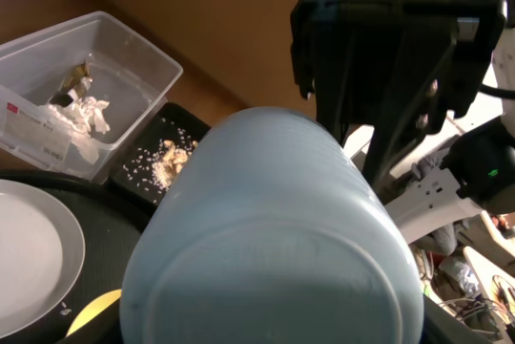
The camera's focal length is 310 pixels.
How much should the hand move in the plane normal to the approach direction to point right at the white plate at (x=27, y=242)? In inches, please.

11.8 left, then 6.6 down

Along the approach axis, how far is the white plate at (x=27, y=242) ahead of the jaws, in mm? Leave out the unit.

224

